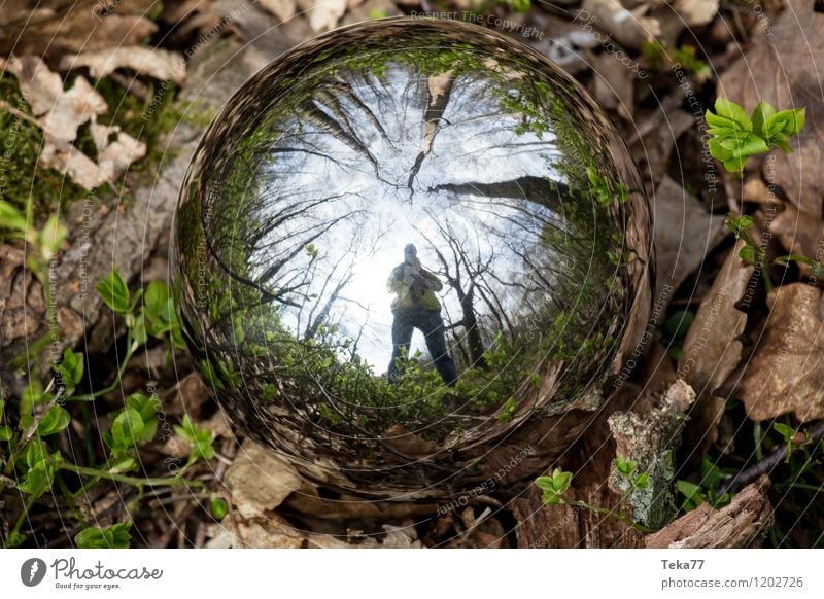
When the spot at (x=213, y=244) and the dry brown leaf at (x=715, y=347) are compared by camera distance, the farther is the dry brown leaf at (x=715, y=347).
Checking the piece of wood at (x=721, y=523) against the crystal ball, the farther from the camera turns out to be the piece of wood.
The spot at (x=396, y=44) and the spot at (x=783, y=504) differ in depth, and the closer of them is the spot at (x=396, y=44).
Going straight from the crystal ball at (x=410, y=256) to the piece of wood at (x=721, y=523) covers 3.0in.
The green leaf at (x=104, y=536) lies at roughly 8.3in from the camera.
